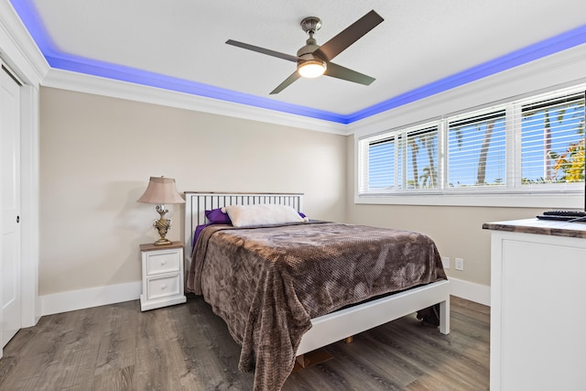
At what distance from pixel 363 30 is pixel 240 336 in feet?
6.46

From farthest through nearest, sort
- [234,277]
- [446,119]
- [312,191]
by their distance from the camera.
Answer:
[312,191] → [446,119] → [234,277]

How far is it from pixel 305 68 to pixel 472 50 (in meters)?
1.57

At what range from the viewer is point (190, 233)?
10.3ft

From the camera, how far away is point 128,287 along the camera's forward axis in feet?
9.48

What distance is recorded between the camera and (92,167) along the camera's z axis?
274cm

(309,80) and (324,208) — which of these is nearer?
(309,80)

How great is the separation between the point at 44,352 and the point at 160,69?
8.38ft

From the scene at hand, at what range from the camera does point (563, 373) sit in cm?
103

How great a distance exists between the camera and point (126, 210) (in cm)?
289

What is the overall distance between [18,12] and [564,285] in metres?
3.49

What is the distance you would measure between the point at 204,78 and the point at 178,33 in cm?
81

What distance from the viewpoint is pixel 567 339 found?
1.02 m

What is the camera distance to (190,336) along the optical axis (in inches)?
83.0

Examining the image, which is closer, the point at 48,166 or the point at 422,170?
the point at 48,166

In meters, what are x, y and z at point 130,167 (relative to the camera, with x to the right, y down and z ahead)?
(-1.73, -0.30, 2.90)

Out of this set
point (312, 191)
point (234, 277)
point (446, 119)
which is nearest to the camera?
point (234, 277)

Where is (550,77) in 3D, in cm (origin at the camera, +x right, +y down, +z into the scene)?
(220, -101, 233)

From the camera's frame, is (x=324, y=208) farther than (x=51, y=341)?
Yes

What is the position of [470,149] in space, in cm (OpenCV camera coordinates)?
(191, -49, 295)

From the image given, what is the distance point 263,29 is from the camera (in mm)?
2111

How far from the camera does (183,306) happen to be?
2717 mm

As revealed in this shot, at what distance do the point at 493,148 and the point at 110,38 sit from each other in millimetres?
3663
